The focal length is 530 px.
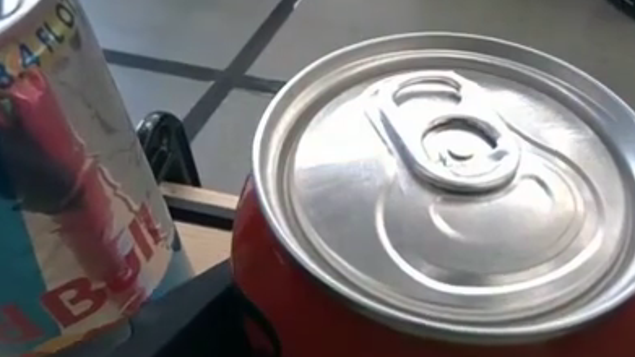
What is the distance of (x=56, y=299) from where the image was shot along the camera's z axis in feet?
0.347

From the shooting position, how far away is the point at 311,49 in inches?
73.74

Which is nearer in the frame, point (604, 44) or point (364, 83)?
point (364, 83)

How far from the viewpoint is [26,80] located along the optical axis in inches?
3.28

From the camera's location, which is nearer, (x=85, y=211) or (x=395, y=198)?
(x=395, y=198)

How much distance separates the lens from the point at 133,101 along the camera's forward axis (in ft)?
5.617

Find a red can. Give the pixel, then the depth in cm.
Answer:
[455, 211], 6.8 cm

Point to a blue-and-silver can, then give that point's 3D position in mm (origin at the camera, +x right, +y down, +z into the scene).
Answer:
(0, 145), at (-47, -5, 84)

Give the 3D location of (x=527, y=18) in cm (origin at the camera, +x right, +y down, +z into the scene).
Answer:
(82.1, -62.7, 198.2)

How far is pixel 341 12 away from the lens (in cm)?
204.8

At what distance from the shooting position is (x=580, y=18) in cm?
196.2

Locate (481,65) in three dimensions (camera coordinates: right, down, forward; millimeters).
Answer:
(28, -19, 86)

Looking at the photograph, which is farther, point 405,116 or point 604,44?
point 604,44

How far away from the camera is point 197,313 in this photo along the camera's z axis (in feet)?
0.255

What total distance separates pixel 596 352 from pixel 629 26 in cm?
227.0

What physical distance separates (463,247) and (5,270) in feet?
0.258

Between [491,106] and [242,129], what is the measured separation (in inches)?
60.58

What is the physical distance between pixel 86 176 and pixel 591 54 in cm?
203.6

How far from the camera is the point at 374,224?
68 mm
